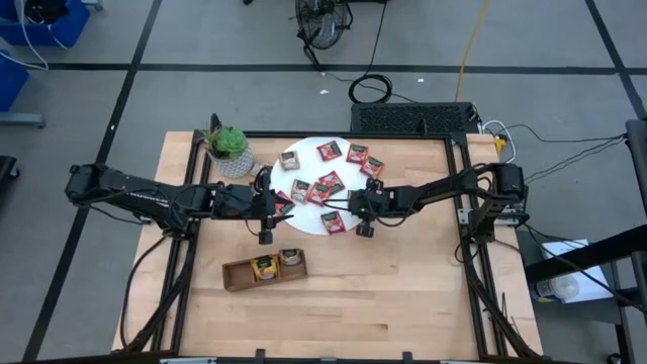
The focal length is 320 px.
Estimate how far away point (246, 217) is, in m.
0.799
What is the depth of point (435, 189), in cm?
76.0
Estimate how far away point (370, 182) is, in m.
0.992
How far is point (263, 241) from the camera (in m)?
0.798
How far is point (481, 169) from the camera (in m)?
0.706
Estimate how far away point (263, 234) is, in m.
0.801
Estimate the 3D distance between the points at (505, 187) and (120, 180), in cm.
82.1
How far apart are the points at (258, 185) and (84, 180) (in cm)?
38.4
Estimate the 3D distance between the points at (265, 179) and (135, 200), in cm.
33.0
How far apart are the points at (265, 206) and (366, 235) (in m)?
0.358
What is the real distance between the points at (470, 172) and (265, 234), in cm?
49.9
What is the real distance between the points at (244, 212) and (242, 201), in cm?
8.3
